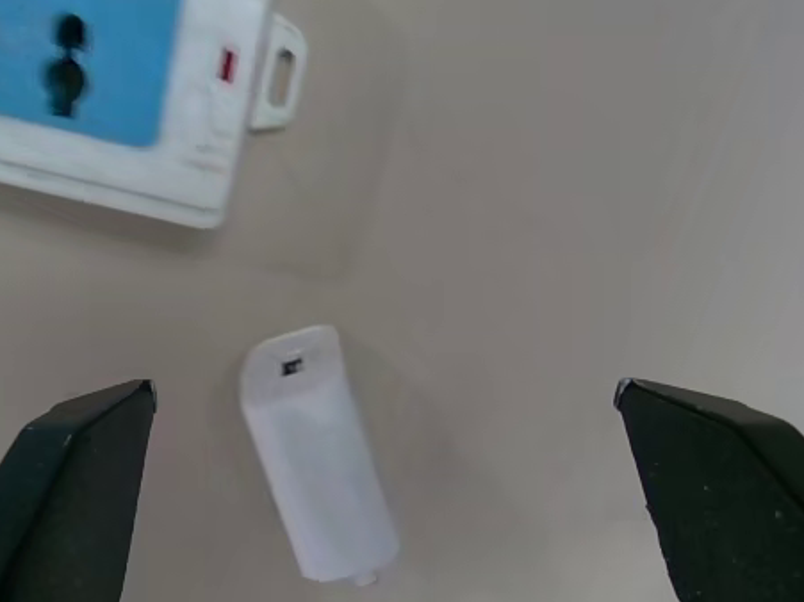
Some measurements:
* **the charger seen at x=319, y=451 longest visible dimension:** 0.06 metres
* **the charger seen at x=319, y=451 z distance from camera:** 0.16 metres
